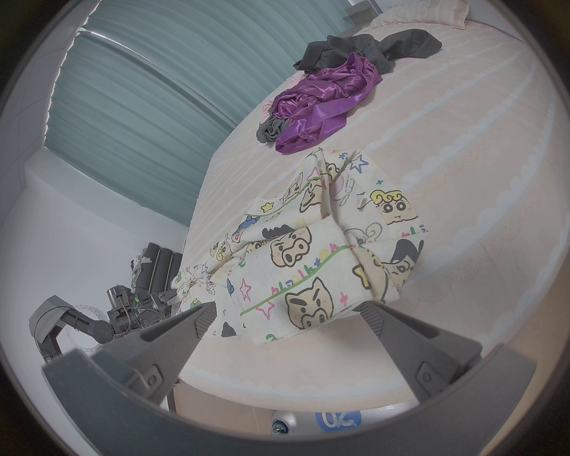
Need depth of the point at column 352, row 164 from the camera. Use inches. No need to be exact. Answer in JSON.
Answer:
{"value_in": 7}
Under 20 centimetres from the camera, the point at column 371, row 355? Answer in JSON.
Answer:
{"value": true}
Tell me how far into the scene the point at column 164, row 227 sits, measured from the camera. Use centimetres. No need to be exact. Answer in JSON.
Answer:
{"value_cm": 179}
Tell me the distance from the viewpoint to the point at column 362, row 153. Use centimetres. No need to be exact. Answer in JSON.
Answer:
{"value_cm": 18}
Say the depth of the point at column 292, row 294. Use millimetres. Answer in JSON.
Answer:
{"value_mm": 131}
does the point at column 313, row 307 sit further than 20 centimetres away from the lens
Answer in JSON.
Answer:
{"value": false}
